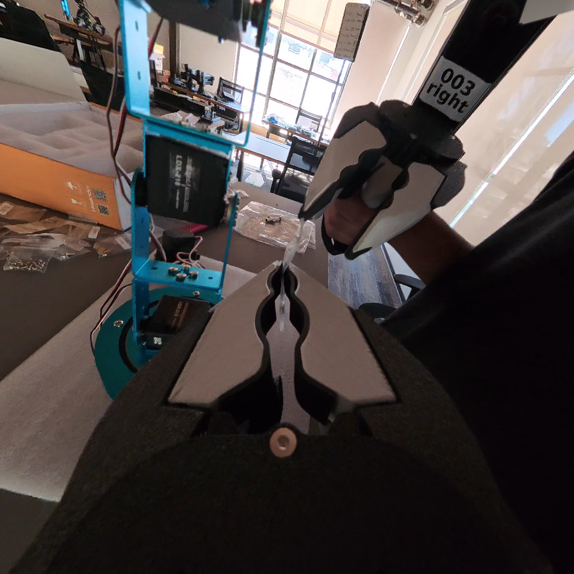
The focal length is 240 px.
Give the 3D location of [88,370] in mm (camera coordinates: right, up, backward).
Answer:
(-193, -81, -235)

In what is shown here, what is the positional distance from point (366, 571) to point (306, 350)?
4.8cm

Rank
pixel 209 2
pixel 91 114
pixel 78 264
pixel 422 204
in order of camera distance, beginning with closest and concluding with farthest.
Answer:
pixel 209 2
pixel 422 204
pixel 78 264
pixel 91 114

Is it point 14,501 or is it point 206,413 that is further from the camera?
point 14,501

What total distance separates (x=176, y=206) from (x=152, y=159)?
0.03m

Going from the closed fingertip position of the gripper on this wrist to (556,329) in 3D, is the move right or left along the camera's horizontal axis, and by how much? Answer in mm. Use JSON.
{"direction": "right", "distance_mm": 183}

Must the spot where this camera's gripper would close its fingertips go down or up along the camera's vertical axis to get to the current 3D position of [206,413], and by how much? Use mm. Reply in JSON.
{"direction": "down", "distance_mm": 47}

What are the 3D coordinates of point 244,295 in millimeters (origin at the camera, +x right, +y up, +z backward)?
(-18, -4, -103)

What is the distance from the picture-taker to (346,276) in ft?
8.31

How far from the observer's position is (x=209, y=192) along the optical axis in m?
0.14

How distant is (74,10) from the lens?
370.0cm

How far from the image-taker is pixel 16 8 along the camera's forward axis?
240.7 cm

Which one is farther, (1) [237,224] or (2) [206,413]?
(1) [237,224]

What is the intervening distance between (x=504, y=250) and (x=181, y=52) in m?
6.81

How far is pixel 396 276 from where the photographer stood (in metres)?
1.41

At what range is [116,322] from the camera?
0.20 m

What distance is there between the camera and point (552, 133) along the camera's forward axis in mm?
1567

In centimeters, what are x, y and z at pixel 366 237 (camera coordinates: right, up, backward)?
(4.2, 2.6, -12.7)

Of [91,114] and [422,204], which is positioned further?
[91,114]

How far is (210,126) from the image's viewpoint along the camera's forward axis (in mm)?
2429

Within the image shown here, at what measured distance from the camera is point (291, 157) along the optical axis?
84.96 inches

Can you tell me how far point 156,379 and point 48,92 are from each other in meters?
0.88

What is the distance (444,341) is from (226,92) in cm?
505.5

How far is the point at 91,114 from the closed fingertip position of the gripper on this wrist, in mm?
739

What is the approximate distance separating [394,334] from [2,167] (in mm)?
602

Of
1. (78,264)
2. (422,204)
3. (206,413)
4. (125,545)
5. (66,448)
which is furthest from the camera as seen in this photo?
(78,264)

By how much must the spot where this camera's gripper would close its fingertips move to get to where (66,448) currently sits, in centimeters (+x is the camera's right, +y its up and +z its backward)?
(-17.5, -14.2, -3.8)
